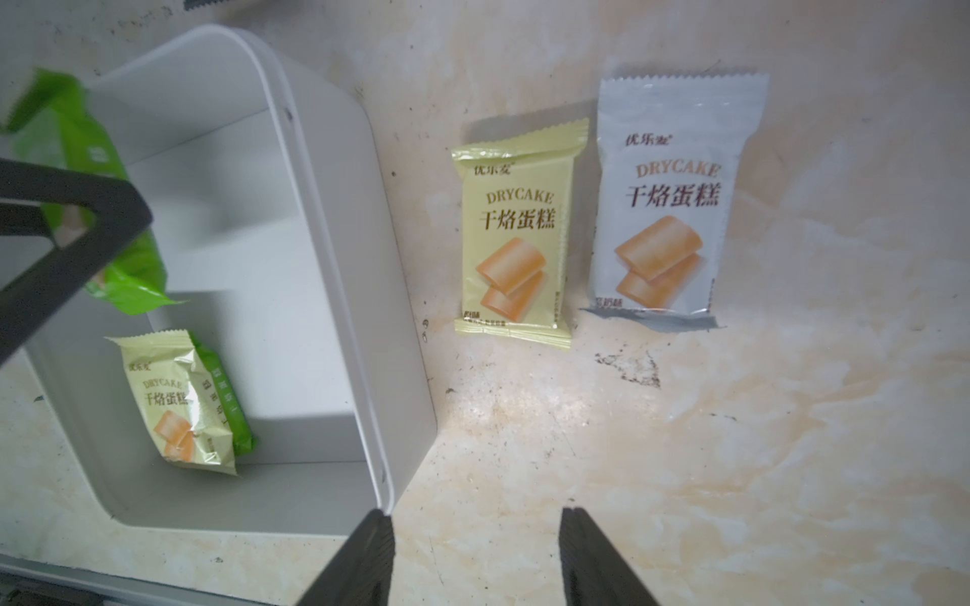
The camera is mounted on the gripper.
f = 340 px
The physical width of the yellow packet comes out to 4.5 cm.
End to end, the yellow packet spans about 7.9 cm.
